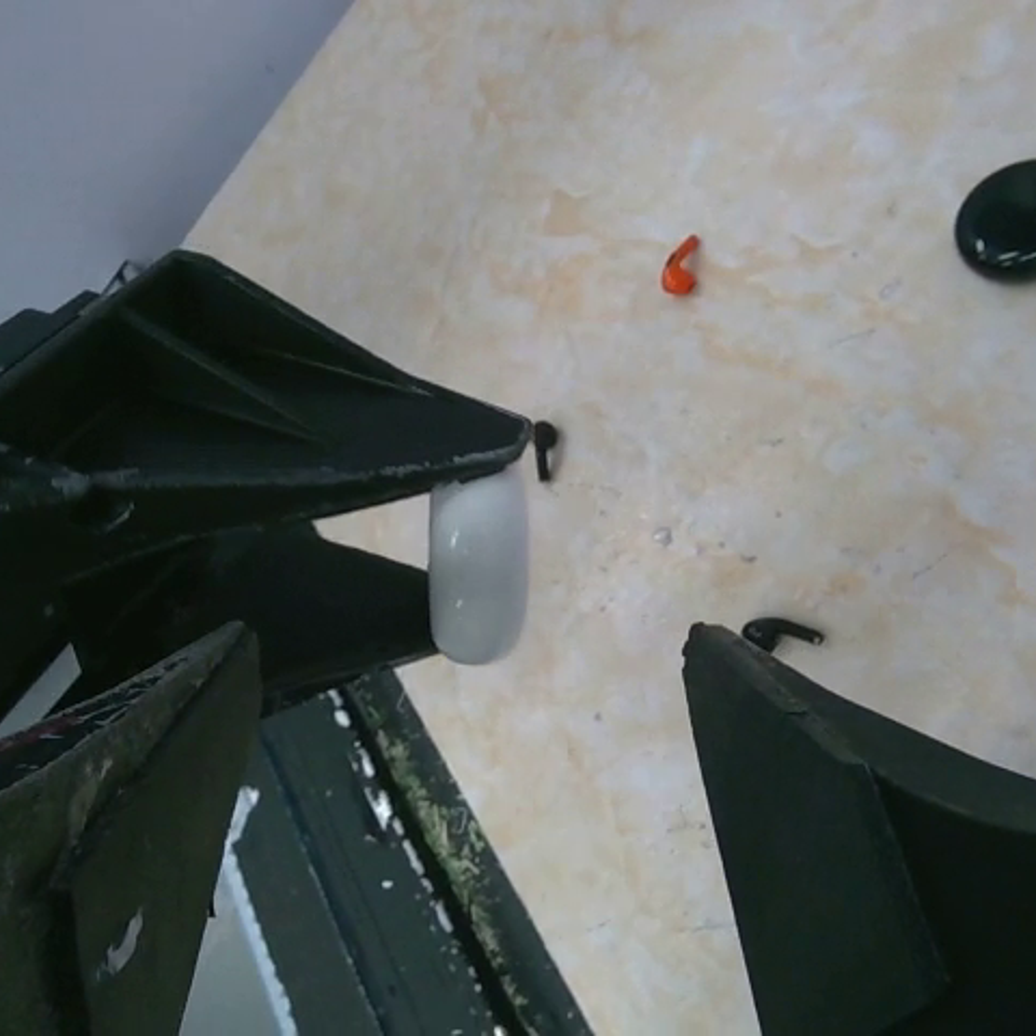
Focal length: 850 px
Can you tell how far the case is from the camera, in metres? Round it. I'd say 0.16m.
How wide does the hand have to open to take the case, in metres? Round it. Just about 0.02m.
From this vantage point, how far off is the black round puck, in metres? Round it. I'd estimate 0.32m.
